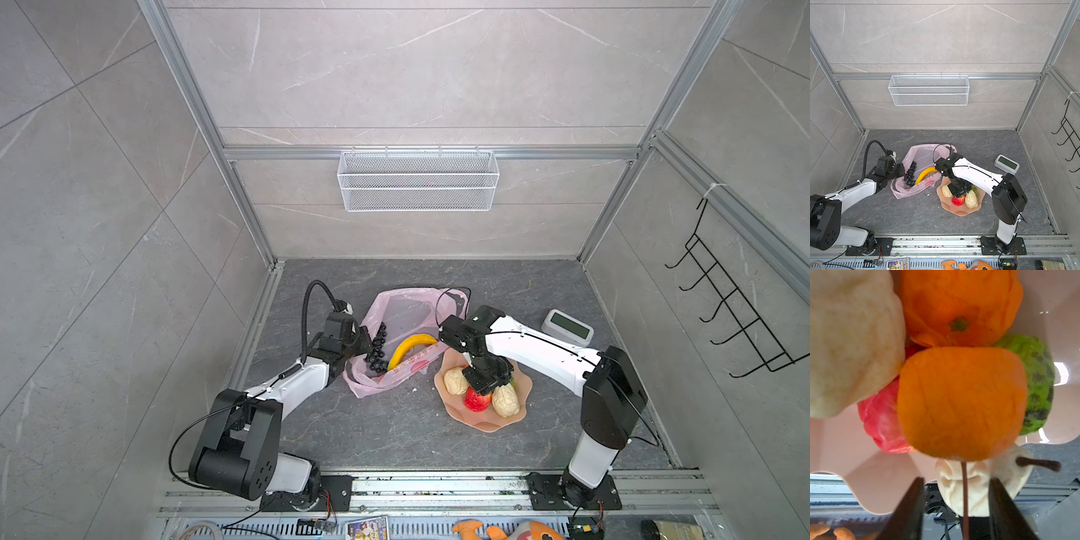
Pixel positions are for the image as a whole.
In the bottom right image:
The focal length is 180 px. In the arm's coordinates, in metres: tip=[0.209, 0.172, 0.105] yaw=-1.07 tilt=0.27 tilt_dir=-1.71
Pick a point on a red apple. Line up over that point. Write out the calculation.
Red apple: at (882, 418)
Where the gripper would land: (954, 482)
Offset right in the picture ≈ -0.033 m
Offset up in the picture ≈ 0.029 m
Picture right, in the arm's axes = (cos(yaw), sin(yaw)) = (cos(-1.07), sin(-1.07)) = (0.480, -0.877)
Picture up, in the arm's axes = (-sin(yaw), cos(yaw)) = (0.877, 0.480)
Move = offset right × picture right + offset up × picture up = -0.033 × (0.480, -0.877) + 0.029 × (0.877, 0.480) = (0.010, 0.043) m
Goal = tip + move = (0.209, 0.172) + (0.010, 0.043) = (0.219, 0.215) m
Length of the move = √(0.010² + 0.043²) = 0.044 m
Lined up before the move (within 0.02 m)? 0.044 ≥ 0.02, so no
